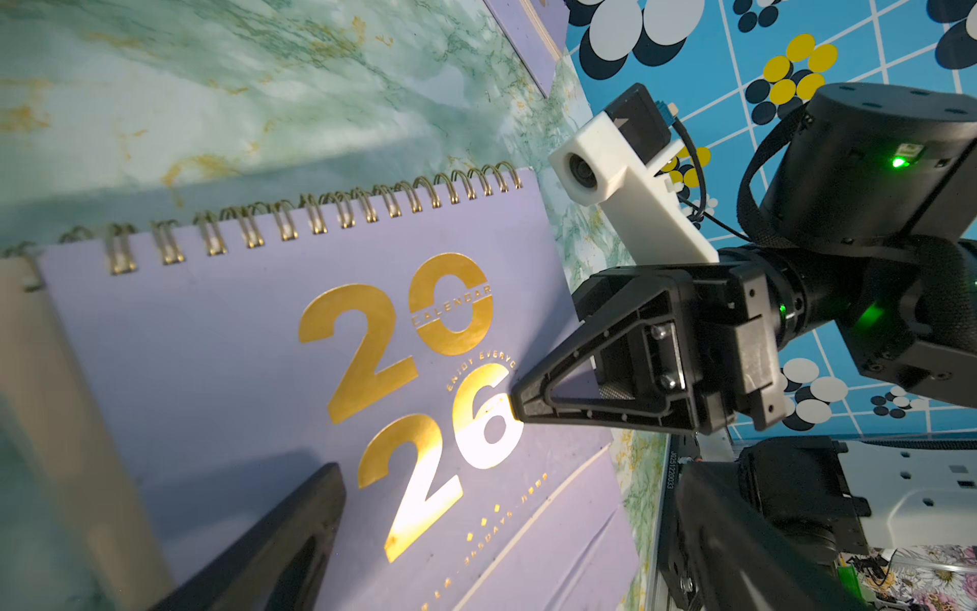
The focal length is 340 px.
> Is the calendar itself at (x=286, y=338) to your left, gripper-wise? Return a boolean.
True
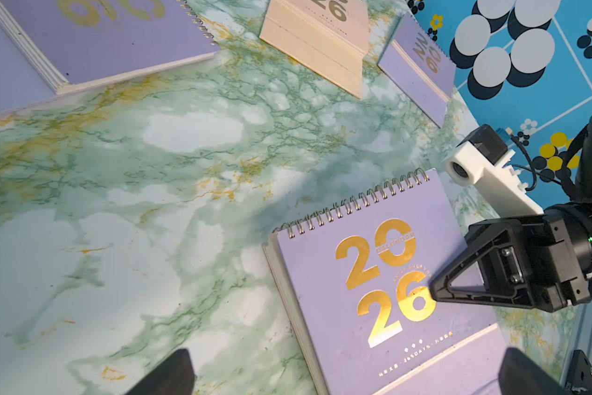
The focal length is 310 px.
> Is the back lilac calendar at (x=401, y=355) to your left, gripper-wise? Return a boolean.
False
